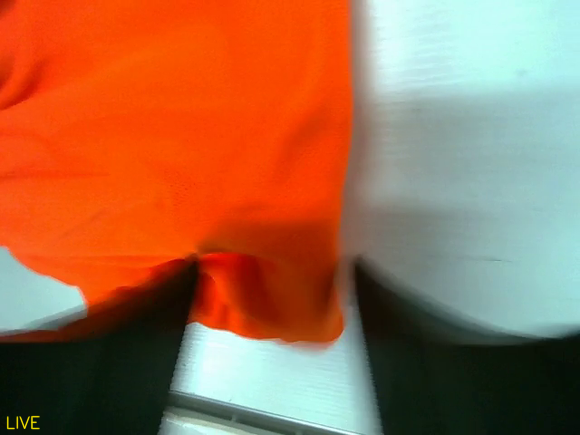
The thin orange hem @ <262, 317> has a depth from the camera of 188 millimetres.
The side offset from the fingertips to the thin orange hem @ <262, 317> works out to 8 millimetres left.
